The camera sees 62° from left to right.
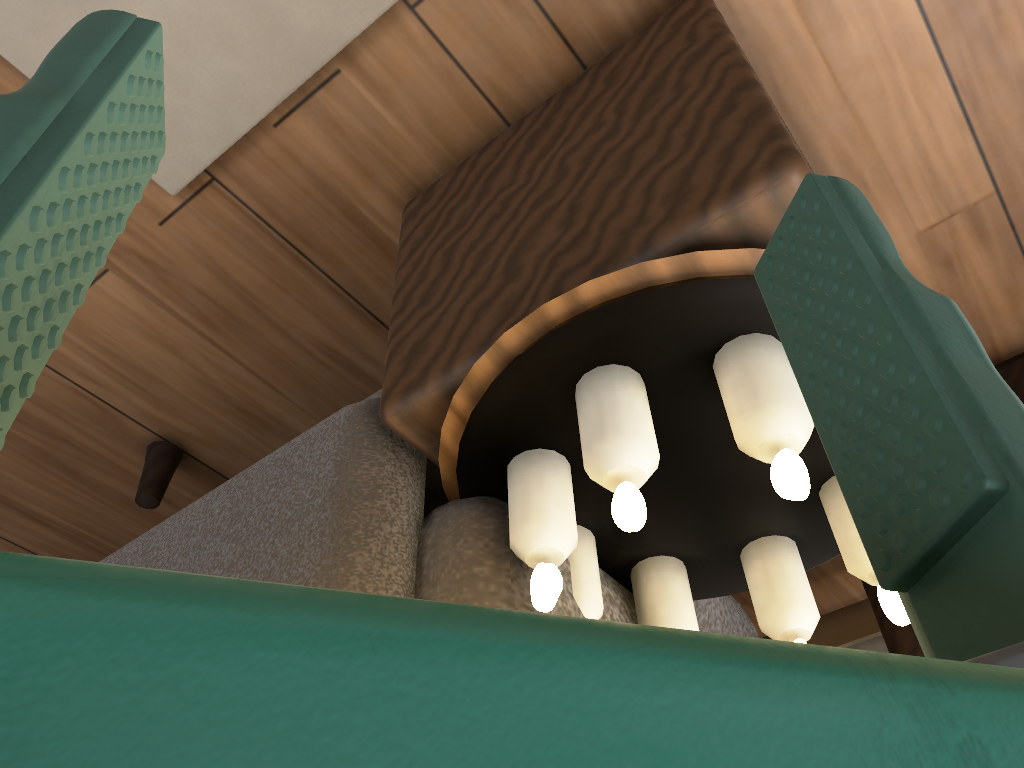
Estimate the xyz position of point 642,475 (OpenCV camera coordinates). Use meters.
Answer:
(0.117, 0.082, 0.756)

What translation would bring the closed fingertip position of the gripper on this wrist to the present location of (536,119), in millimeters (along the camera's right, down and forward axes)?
(36, -319, 993)

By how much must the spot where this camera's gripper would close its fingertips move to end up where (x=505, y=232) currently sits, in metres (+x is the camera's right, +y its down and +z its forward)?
(-0.005, -0.143, 0.860)

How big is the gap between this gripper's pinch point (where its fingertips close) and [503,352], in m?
0.698

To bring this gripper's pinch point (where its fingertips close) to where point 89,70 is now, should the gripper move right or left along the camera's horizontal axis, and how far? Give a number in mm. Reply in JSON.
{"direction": "left", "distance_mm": 51}

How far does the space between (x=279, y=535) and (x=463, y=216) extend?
18.26 inches

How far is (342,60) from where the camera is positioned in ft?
3.686

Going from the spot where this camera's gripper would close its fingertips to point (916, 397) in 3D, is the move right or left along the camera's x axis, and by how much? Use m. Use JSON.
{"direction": "right", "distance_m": 0.055}

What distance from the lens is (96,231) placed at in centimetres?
10.9

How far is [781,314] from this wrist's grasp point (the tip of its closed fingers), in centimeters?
5.5

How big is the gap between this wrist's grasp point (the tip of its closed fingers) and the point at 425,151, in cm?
112.4

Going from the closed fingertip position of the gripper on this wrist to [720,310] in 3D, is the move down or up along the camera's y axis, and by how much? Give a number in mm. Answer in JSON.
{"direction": "up", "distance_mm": 31}

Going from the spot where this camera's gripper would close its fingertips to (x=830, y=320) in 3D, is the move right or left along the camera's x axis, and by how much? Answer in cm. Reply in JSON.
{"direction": "right", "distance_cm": 5.2}

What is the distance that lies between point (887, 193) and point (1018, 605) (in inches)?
52.93

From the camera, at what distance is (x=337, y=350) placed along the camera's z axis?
4.833ft

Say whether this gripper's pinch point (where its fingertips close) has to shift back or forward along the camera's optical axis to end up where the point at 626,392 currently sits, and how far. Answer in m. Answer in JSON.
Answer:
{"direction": "forward", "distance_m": 0.651}

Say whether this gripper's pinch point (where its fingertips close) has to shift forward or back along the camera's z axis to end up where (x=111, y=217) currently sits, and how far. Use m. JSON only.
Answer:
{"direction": "back", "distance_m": 0.027}

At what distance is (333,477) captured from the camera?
0.937m

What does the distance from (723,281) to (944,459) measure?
0.690 m

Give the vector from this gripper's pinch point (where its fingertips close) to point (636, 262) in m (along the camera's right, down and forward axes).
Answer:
(0.123, -0.080, 0.669)
